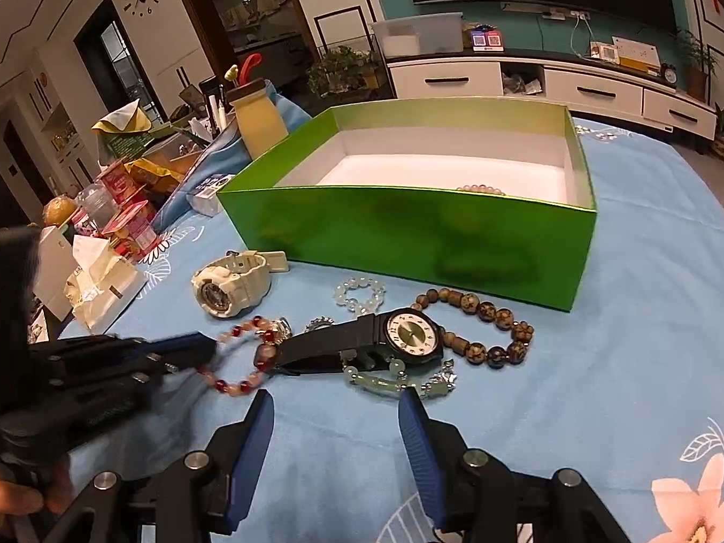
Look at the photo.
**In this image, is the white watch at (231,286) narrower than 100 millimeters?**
Yes.

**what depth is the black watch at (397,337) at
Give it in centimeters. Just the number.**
16.8

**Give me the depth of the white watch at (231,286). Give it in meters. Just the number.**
0.235

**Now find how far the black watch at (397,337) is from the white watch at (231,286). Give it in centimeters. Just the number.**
13.2

